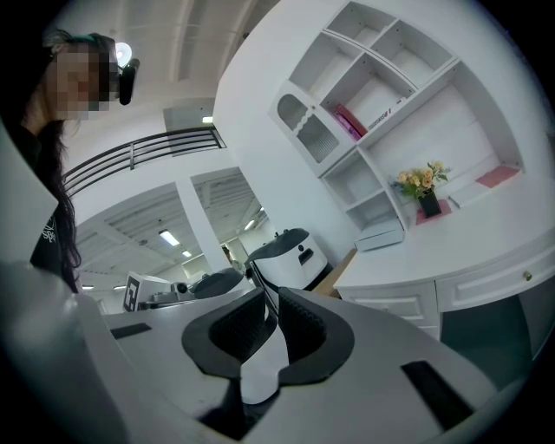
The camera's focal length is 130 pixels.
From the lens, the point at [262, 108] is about 118 cm away.
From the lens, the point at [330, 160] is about 68 cm away.
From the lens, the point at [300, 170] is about 118 cm away.
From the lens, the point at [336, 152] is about 63 cm away.
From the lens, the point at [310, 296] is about 9 cm away.
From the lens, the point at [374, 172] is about 54 cm away.
